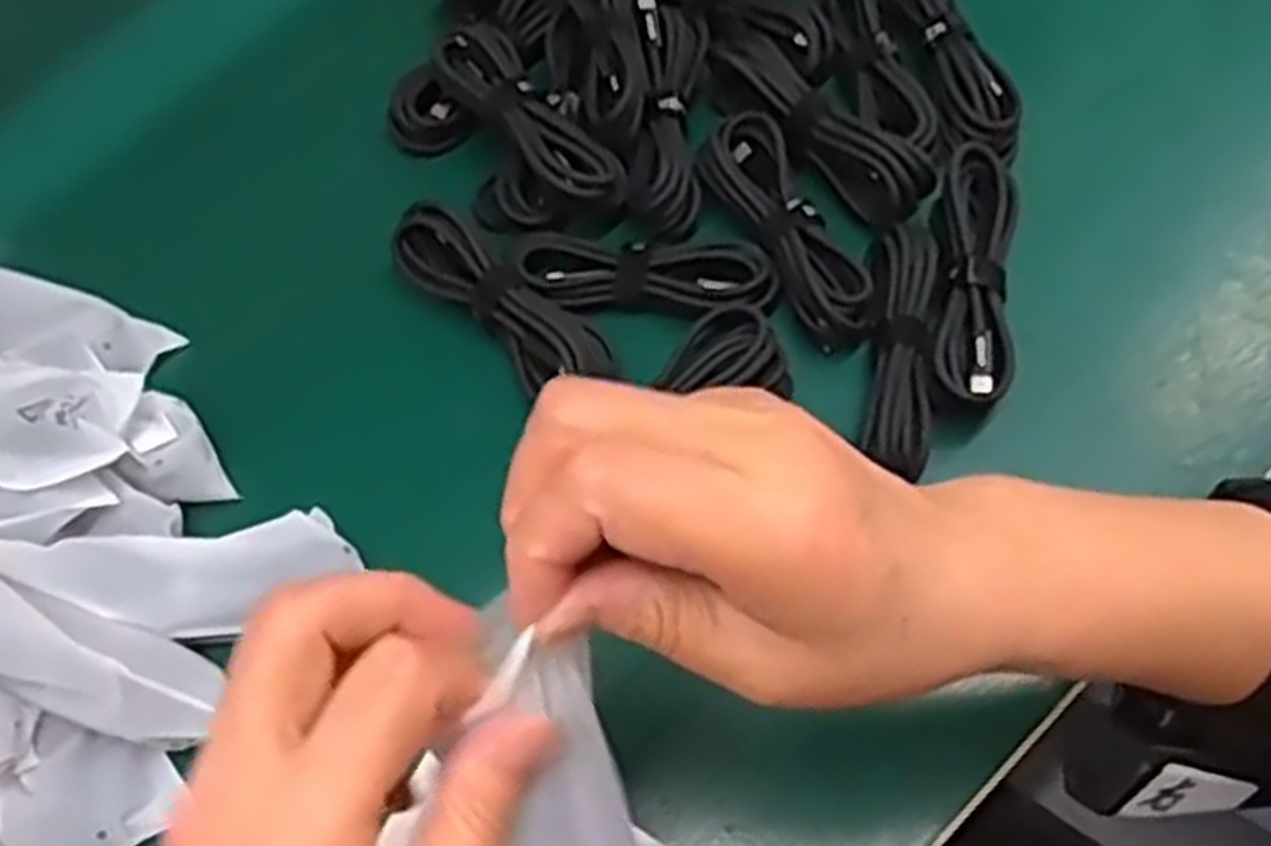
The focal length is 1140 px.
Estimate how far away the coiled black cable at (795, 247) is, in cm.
46.1
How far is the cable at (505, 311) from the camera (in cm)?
45.6
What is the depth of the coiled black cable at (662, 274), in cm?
45.6
